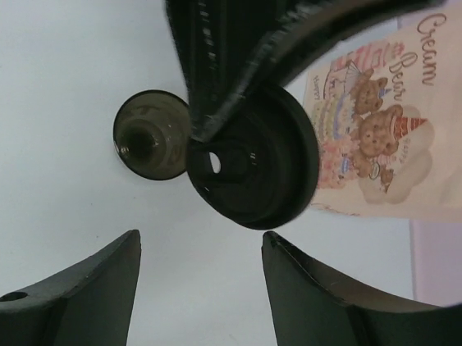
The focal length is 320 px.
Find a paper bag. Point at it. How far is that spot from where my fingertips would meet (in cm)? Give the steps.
Where the fingertips would meet: pixel (200, 235), depth ≈ 14.9 cm
Paper bag: pixel (382, 106), depth ≈ 36.3 cm
Ahead = object depth − fingertip depth = 36.3 − 14.9 = 21.4 cm
Right of the fingertips ≈ 20.7 cm
Down from the fingertips ≈ -12.3 cm
Total distance = √(ahead² + right² + down²) = √(21.4² + 20.7² + (-12.3)²) = 32.2 cm
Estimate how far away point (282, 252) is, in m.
0.11
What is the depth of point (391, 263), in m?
0.58
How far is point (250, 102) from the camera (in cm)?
15.9
